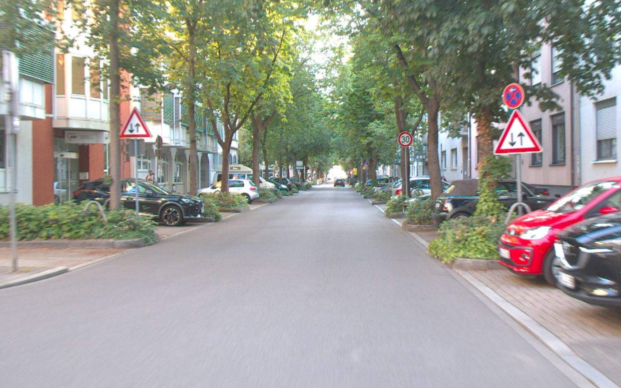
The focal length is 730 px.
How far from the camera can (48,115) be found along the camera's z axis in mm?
29166

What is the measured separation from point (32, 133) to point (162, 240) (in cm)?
1078

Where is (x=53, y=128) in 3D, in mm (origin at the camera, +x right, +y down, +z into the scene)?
(-10259, -2495, 29718)

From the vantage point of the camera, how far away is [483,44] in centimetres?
1223

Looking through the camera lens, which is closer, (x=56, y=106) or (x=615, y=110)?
(x=615, y=110)

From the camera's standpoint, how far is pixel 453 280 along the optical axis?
35.3 feet

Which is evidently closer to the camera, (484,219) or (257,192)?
(484,219)

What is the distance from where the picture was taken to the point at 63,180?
34117mm

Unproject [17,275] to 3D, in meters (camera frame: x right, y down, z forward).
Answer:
(-4.55, 1.20, 11.68)

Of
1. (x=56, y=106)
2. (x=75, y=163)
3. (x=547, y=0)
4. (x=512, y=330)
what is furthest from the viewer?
(x=75, y=163)

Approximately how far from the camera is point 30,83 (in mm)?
24173

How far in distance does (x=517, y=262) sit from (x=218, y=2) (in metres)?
10.8

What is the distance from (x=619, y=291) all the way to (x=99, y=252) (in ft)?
38.7

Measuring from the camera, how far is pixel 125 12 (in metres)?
19.3

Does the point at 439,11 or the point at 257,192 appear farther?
the point at 257,192

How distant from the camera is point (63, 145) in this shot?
34160 mm

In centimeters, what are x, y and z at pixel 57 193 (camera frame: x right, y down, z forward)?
(-1150, -5, 3398)

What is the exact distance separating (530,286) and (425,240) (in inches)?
301

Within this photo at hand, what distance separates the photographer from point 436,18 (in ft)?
46.1

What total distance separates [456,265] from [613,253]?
5.64m

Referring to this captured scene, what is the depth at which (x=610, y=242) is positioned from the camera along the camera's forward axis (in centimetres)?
700

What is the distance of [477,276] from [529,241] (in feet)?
4.43

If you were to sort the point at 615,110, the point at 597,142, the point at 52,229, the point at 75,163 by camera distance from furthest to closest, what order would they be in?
the point at 75,163
the point at 597,142
the point at 615,110
the point at 52,229
